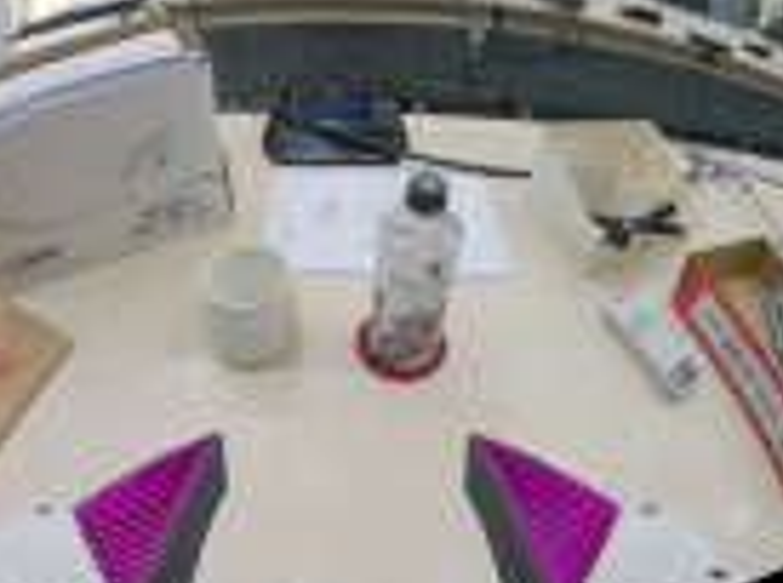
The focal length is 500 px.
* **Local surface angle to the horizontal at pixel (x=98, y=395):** 0°
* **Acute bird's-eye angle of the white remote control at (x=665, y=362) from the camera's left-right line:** 61°
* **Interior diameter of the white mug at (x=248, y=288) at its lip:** 76 millimetres
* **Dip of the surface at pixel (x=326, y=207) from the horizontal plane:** 0°
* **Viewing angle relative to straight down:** 43°
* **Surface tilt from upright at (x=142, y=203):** 3°
